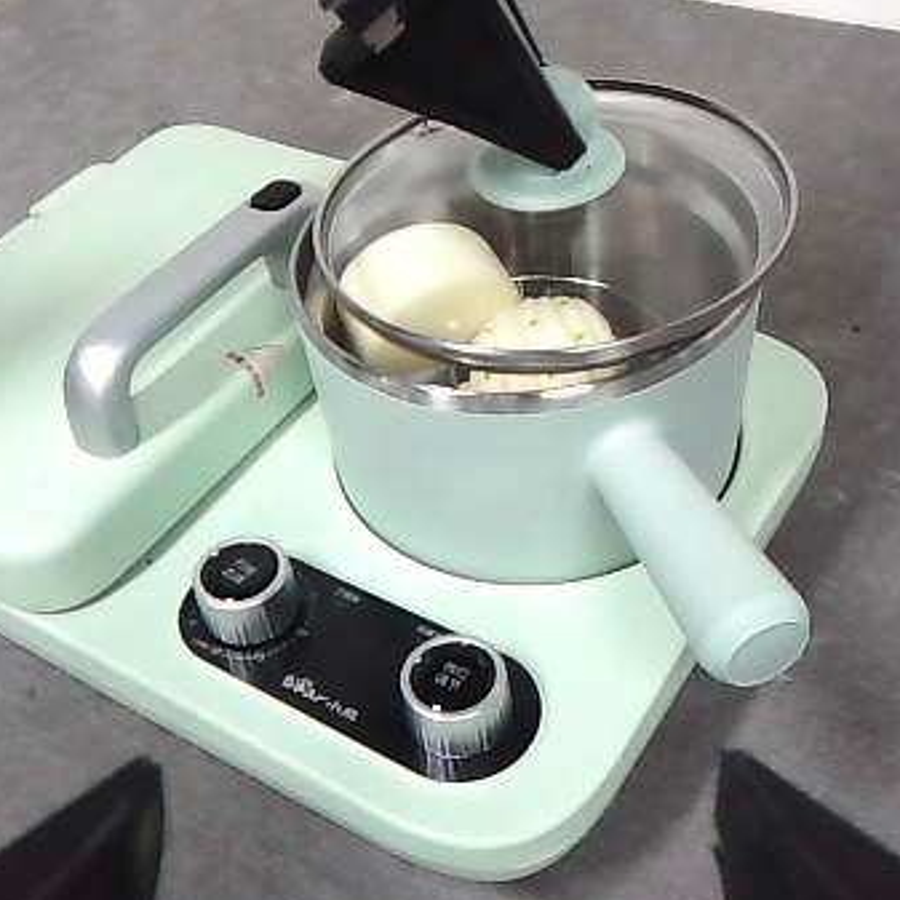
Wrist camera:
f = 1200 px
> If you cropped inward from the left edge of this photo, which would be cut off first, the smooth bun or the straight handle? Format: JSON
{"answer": "the smooth bun"}
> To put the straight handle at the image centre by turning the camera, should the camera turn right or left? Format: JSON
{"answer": "right"}
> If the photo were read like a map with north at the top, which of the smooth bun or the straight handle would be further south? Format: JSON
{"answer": "the straight handle"}
